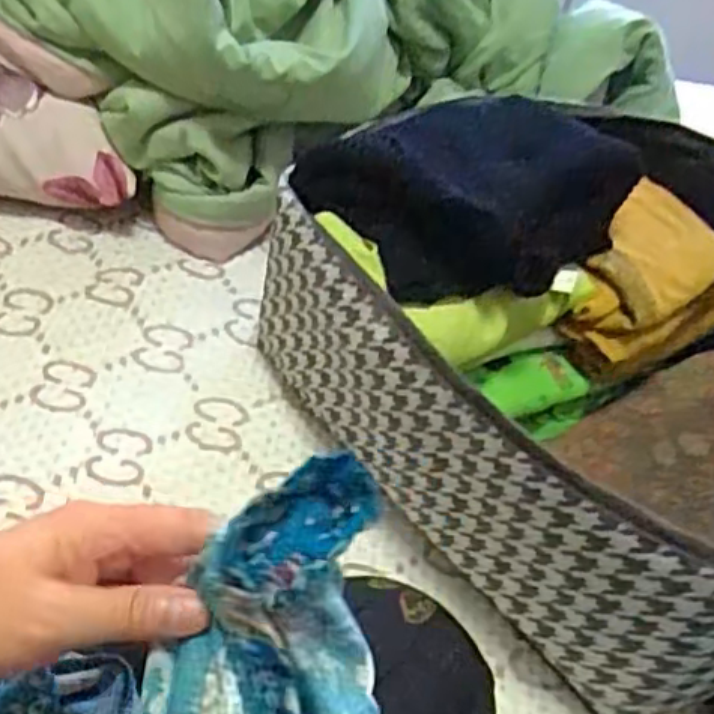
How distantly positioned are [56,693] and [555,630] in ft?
0.958

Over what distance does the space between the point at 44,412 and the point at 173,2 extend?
0.331 m

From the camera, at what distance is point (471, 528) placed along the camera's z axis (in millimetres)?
524

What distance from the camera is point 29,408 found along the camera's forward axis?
61.1cm

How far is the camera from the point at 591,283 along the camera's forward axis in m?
0.633

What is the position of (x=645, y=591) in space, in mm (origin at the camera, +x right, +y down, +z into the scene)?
(141, 120, 439)

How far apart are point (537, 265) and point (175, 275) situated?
0.309 meters

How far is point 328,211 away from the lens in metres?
0.584

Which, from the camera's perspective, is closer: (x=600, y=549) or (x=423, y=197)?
(x=600, y=549)

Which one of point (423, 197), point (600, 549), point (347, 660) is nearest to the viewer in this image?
point (347, 660)

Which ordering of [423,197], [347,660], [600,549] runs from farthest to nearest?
[423,197] → [600,549] → [347,660]

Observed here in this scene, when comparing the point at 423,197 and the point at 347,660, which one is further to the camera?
the point at 423,197

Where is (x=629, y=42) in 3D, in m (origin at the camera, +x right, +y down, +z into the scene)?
(0.239, -0.281, 0.837)

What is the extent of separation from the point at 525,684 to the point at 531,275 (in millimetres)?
277

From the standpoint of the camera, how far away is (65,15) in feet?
2.307

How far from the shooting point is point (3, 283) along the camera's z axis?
0.696 metres

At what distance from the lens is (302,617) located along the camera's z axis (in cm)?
30.9

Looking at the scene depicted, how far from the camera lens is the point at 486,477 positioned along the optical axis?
0.481 meters

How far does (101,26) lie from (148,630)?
0.549 m

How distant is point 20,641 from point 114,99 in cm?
54.9

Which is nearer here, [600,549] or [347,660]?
[347,660]

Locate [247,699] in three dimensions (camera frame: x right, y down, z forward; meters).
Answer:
(-0.039, 0.119, 0.282)

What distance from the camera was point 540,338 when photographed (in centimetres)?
66.6
